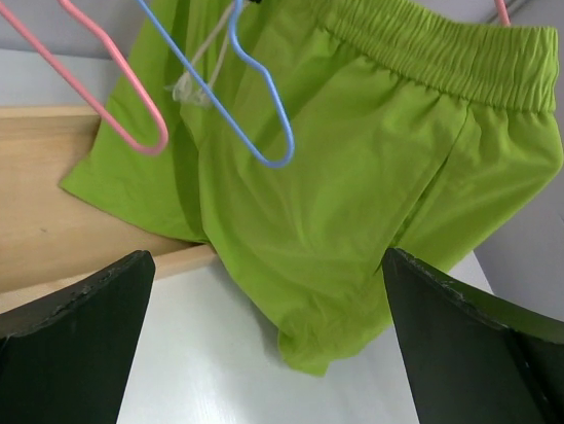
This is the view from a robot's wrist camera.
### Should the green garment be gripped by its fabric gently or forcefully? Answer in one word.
Gently

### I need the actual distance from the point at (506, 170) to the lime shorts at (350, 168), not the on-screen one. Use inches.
Approximately 4.3 inches

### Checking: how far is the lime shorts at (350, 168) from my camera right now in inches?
Approximately 12.5 inches

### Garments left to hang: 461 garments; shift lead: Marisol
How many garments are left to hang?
461 garments

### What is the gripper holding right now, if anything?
Nothing, its jaws are open

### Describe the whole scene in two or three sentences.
A lime green garment with a gathered elastic waistband hangs in view, with parts of pink and blue hangers in front of it and above it. Behind it are a light wooden surface and pale white or grey surfaces. Two dark gripper fingers reach in from the lower corners.

